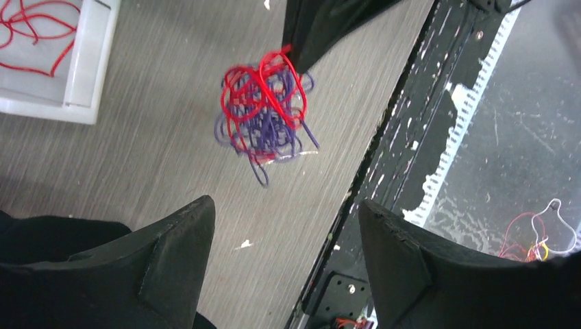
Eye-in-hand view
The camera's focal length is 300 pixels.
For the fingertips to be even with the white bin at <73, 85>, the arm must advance 13.1cm.
